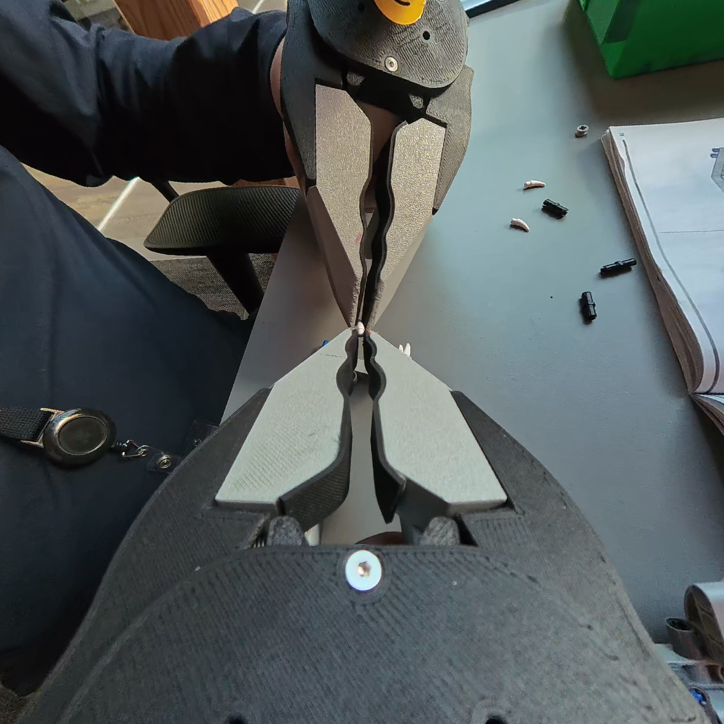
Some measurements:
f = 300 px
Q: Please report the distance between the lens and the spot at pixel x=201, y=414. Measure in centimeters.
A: The spot at pixel x=201, y=414 is at a depth of 25.0cm.
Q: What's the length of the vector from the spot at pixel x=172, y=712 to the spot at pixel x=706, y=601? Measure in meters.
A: The direct distance between the spot at pixel x=172, y=712 and the spot at pixel x=706, y=601 works out to 0.146m.
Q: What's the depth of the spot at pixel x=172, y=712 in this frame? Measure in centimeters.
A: The camera is separated from the spot at pixel x=172, y=712 by 3.7cm.
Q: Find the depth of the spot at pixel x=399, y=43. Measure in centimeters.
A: The spot at pixel x=399, y=43 lies at roughly 13.1cm from the camera.
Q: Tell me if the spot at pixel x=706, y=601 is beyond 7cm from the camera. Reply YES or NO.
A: YES.
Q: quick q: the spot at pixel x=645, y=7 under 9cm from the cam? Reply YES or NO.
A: NO.
